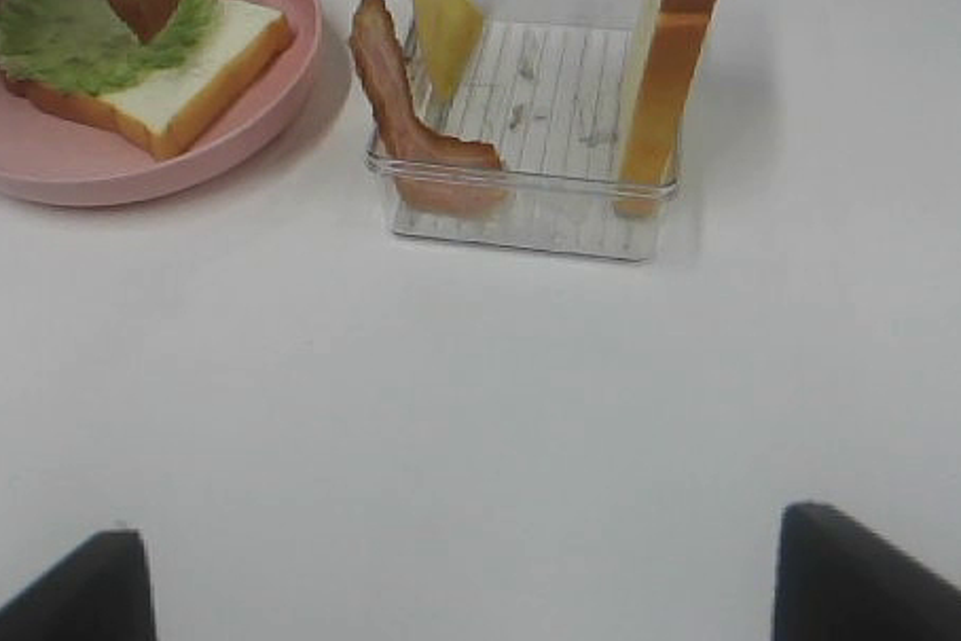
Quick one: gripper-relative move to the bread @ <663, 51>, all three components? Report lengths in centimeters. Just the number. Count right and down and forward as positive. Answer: 9.1, -2.0, 32.6
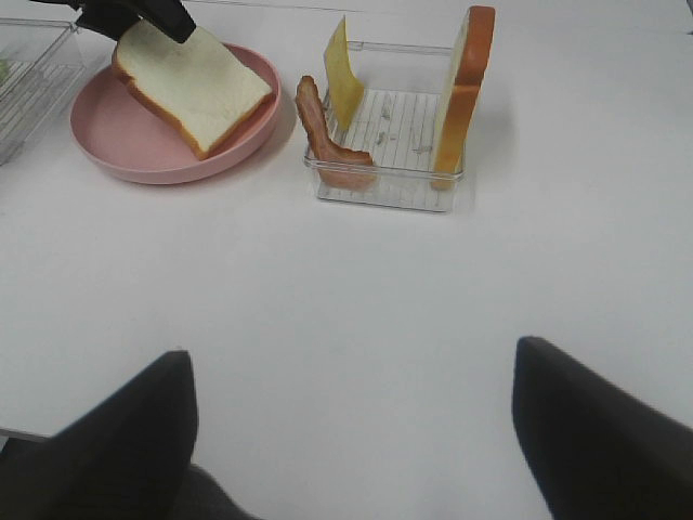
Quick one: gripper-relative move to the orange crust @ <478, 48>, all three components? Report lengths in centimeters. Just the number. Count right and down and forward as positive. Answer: 10.3, -6.1, 32.2
